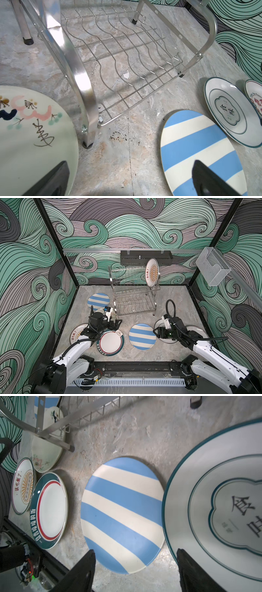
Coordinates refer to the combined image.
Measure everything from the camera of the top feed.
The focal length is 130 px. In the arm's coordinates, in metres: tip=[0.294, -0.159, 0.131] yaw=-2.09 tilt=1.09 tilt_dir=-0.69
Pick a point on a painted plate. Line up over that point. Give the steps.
Painted plate: pixel (0, 133)
Spot straight below the gripper: (103, 176)
Offset right in the image: about -0.143 m
Offset up in the image: about 0.044 m
Image right, in the arm's axes = (cos(yaw), sin(yaw)) = (cos(-2.09), sin(-2.09)) = (-0.496, -0.868)
Image up, in the arm's axes = (-sin(yaw), cos(yaw)) = (0.868, -0.496)
Move = offset right * image right + offset up * image up = -0.143 * (-0.496, -0.868) + 0.044 * (0.868, -0.496) = (0.109, 0.102) m
New position = tip + move = (0.294, -0.159) + (0.109, 0.102) = (0.403, -0.057) m
Distance to move = sqrt(0.109^2 + 0.102^2) = 0.149 m
Lined up to begin with (within 0.02 m)? 0.149 >= 0.02, so no
